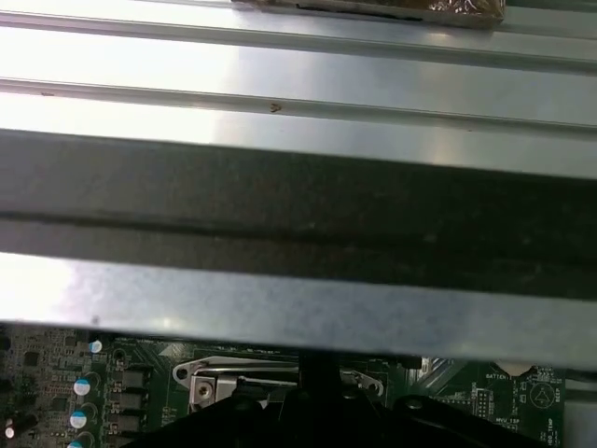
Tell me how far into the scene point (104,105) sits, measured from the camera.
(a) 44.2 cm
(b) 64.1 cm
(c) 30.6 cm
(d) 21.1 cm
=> d
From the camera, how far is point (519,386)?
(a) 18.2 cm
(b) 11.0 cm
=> a
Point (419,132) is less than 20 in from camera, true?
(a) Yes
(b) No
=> a
